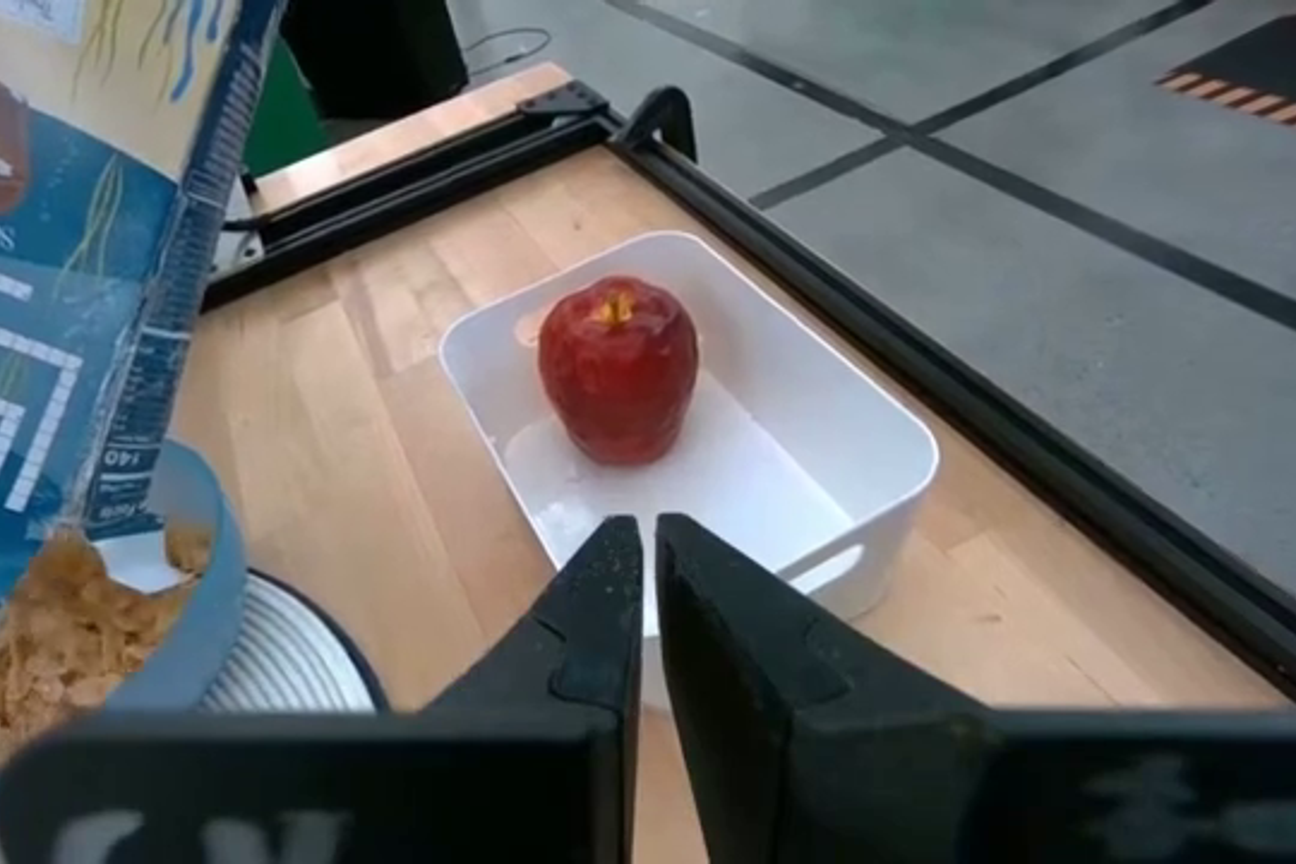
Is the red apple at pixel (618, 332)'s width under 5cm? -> No
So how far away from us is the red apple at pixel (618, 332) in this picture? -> 13.3in
